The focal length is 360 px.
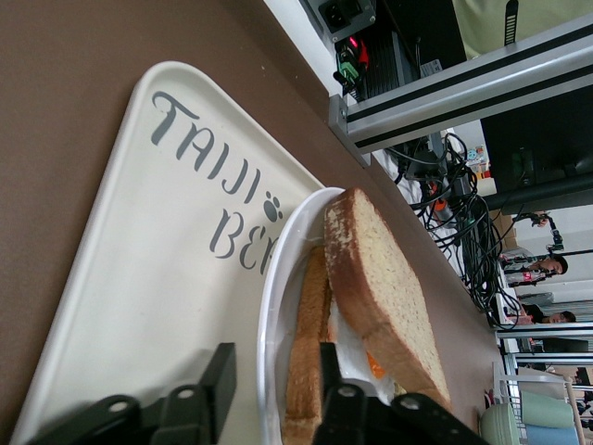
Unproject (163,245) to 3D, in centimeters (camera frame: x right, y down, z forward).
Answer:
(-5.7, 0.8, 15.0)

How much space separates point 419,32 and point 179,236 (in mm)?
456

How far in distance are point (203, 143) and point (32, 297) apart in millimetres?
102

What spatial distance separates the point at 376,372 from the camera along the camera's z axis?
21.4 centimetres

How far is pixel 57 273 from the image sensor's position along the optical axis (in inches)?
4.60

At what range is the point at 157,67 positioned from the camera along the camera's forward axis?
6.16 inches

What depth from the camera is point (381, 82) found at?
0.439 metres

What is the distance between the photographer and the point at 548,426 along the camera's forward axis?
2.961 ft

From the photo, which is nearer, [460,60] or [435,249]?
[460,60]

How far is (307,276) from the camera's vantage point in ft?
0.688

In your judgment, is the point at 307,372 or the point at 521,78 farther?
the point at 521,78

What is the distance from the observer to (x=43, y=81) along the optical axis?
12.5 centimetres

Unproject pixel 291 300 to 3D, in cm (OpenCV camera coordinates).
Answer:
(-0.5, 4.1, 20.0)

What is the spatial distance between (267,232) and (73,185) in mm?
108

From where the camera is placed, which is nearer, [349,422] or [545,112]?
[349,422]

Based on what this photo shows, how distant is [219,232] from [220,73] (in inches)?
3.89

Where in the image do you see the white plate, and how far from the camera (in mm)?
[272,288], 155 mm

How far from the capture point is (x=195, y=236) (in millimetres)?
166
